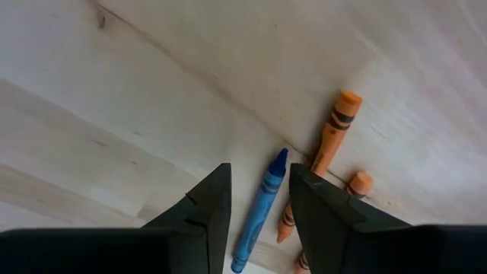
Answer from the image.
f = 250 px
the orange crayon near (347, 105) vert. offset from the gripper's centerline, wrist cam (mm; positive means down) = -33
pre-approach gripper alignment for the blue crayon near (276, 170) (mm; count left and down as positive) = -5, -2
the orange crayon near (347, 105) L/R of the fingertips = right
